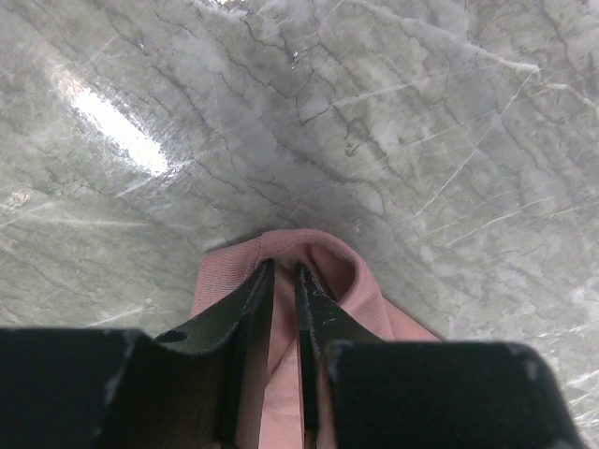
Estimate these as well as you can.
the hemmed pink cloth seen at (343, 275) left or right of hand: right
